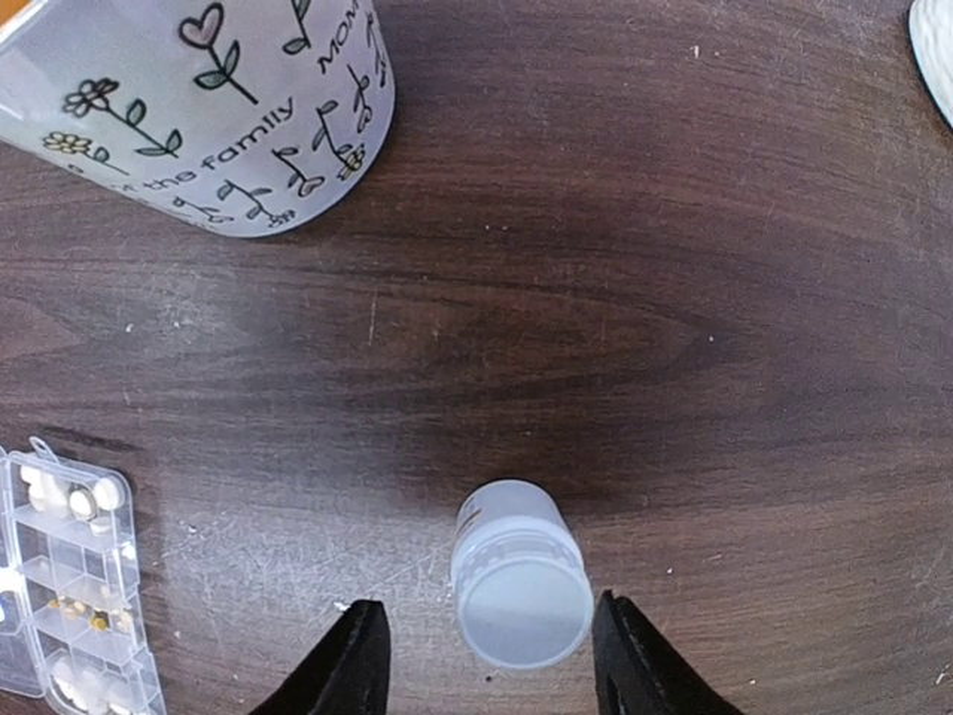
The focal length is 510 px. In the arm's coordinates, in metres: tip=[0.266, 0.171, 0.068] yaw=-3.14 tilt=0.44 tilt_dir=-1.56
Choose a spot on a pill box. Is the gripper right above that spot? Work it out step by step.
Pill box: at (91, 535)
Going straight down, the gripper lands at: (491, 618)
Error right in the picture ≈ -0.153 m
Error up in the picture ≈ -0.011 m (measured in the arm's xy plane; from this camera angle, the point appears above the landing spot)
Picture right, in the arm's axes = (cos(yaw), sin(yaw)) = (cos(-3.14), sin(-3.14)) = (-1.000, -0.002)
Picture up, in the arm's axes = (-sin(yaw), cos(yaw)) = (0.002, -1.000)
Move = error right × picture right + error up × picture up = -0.153 × (-1.000, -0.002) + (-0.011) × (0.002, -1.000) = (0.153, 0.011) m
New position = tip + move = (0.266, 0.171) + (0.153, 0.011) = (0.419, 0.182) m
Distance to move = √(0.153² + 0.011²) = 0.153 m
Lined up (within 0.02 m)? 0.153 ≥ 0.02, so no
